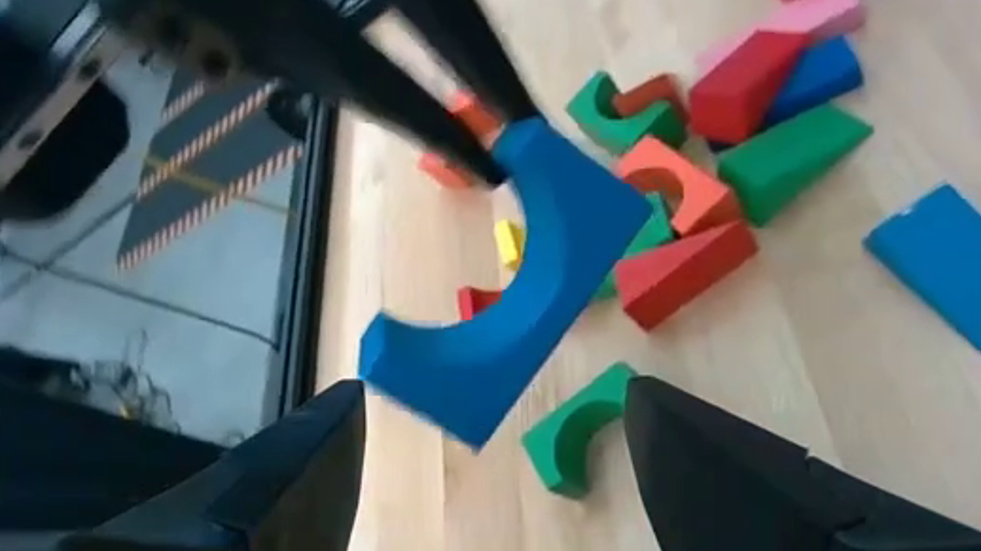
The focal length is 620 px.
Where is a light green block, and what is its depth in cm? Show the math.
Position in the image: (771, 167)
Edges: (737, 195), (839, 107)
Size in the image = sqrt((839 - 737)^2 + (195 - 107)^2) = 135 px
Real size: about 6.4 cm
Distance = focal length * real size / size in the image = 620 * 6.4 / 135 = 29.4 cm
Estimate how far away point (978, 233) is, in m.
0.219
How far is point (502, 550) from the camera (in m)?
0.302
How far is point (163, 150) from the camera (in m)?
3.404
